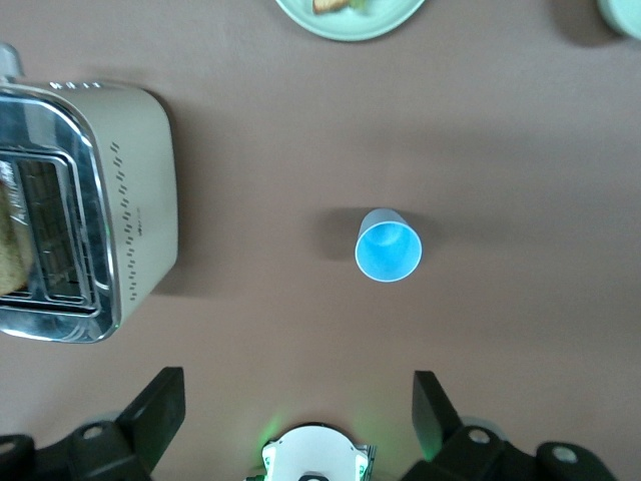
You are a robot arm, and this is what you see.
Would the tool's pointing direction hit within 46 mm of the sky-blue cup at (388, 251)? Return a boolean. false
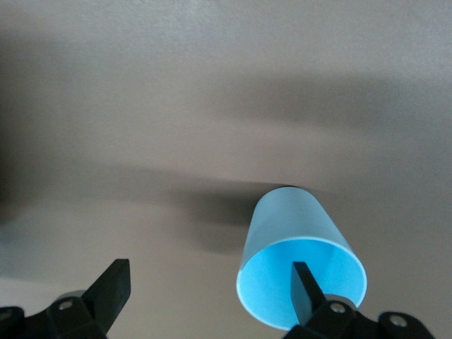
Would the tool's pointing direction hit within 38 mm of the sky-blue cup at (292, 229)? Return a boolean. false
